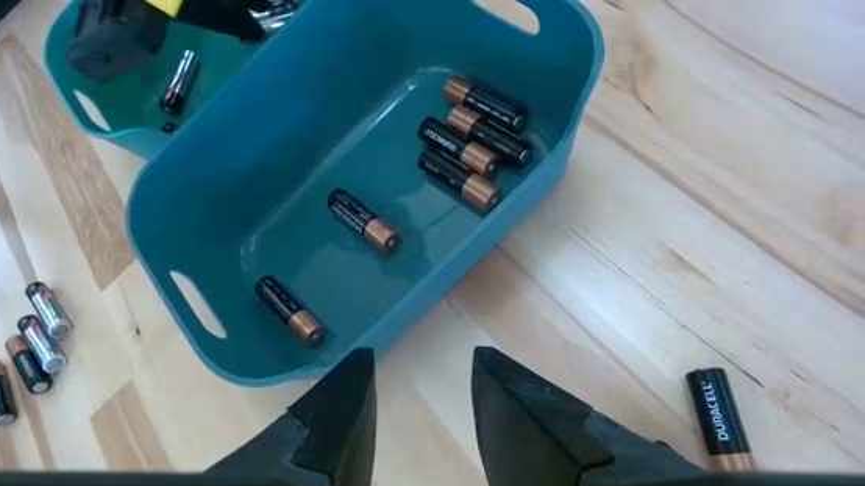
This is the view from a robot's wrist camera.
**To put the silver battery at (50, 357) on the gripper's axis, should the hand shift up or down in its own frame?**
down

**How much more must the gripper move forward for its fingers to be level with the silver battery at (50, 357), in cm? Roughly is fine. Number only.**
20

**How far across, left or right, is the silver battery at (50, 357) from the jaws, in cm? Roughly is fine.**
22 to the left

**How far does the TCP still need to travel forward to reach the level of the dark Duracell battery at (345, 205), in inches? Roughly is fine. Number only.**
7

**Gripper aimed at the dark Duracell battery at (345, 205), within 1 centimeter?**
no

